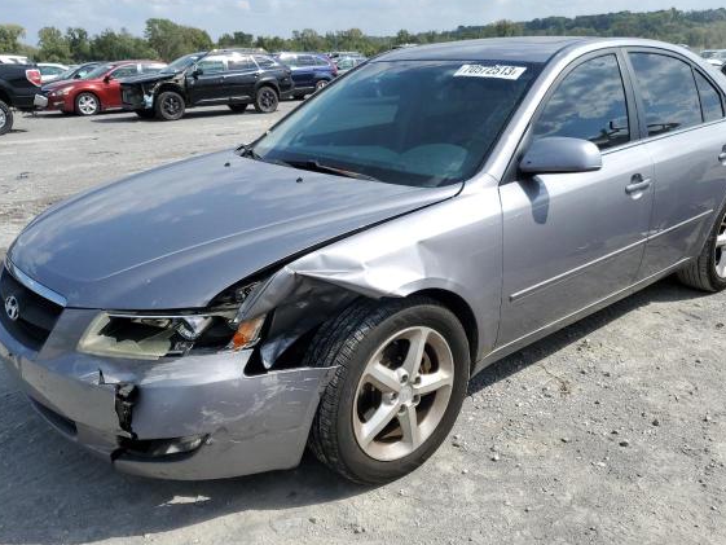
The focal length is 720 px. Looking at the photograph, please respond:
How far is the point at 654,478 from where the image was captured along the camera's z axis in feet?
9.38

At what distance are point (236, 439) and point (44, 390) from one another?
28.6 inches

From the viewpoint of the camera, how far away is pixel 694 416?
131 inches

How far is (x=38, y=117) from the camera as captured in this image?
19622 mm

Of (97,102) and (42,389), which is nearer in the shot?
(42,389)

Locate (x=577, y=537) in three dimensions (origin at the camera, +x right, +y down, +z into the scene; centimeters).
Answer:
(76, 94, 253)

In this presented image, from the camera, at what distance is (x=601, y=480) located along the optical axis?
2849mm

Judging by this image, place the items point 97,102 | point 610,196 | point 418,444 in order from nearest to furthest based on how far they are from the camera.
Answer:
1. point 418,444
2. point 610,196
3. point 97,102

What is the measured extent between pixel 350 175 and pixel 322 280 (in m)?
0.88

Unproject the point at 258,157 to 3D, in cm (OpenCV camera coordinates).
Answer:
(-55, -60, 377)

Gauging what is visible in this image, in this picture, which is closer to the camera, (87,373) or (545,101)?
(87,373)

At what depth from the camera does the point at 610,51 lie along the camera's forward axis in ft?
12.6

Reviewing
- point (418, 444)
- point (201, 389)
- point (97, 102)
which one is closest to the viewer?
point (201, 389)

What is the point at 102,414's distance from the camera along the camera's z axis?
239 cm

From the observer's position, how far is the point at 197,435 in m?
2.38

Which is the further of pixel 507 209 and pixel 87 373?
pixel 507 209

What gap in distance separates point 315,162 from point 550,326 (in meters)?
1.40

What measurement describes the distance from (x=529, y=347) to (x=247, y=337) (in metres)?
2.11

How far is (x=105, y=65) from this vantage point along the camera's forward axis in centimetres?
2092

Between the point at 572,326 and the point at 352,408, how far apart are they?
2.17 m

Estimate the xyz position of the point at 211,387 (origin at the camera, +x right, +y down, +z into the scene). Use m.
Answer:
(-0.49, 0.37, 2.32)

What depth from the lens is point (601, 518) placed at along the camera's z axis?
2.63 metres

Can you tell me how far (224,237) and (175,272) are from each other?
25 centimetres
